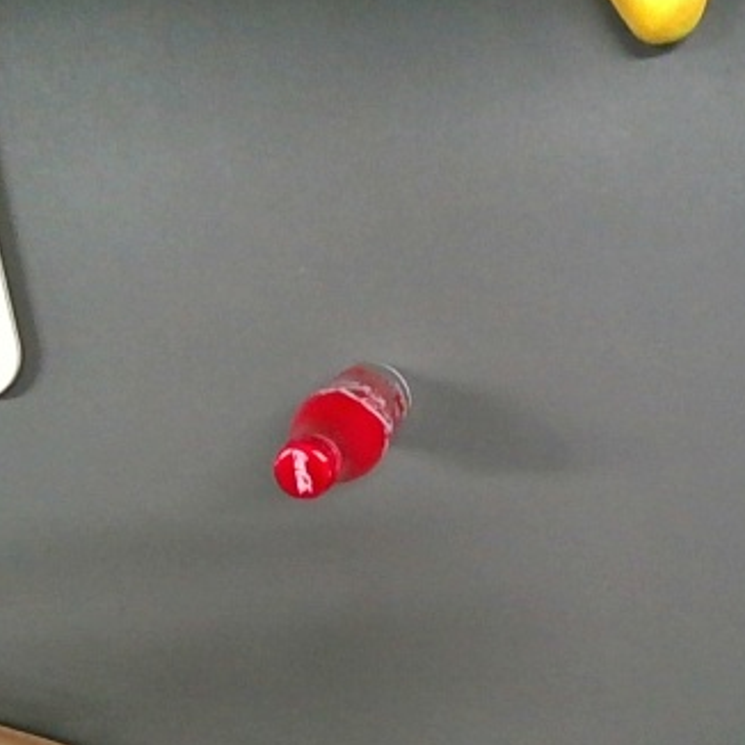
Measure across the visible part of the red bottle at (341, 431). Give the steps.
Actual span ≈ 5.1 cm
Opposite edges: (309, 399), (375, 465)
Span in the image = √((375 - 309)² + (465 - 399)²) = 93 px
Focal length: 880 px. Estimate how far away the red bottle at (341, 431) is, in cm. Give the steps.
Depth = focal length × actual span / span in the image = 880 × 5.1 / 93 = 48.3 cm
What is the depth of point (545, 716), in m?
0.653
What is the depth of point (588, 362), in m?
0.578
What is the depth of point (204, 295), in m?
0.574
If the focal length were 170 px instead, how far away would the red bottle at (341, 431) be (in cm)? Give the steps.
Depth = focal length × actual span / span in the image = 170 × 5.1 / 93 = 9.3 cm
